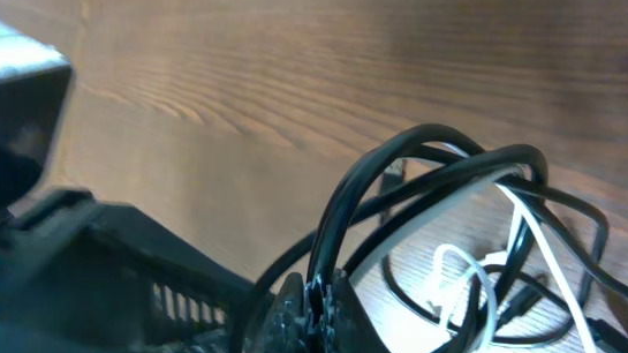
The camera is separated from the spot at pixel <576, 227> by 22.2 centimetres.
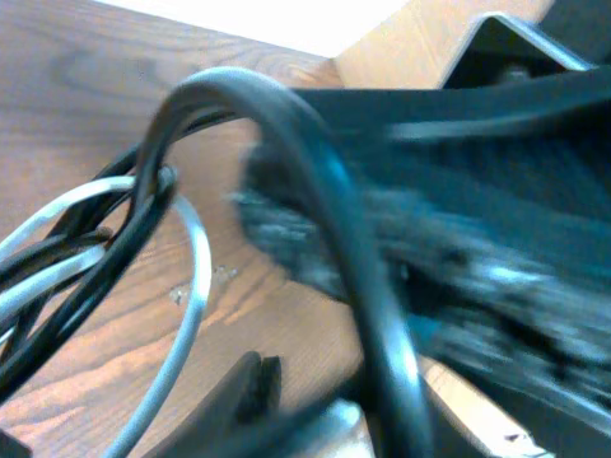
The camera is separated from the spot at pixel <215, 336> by 38.6 centimetres.
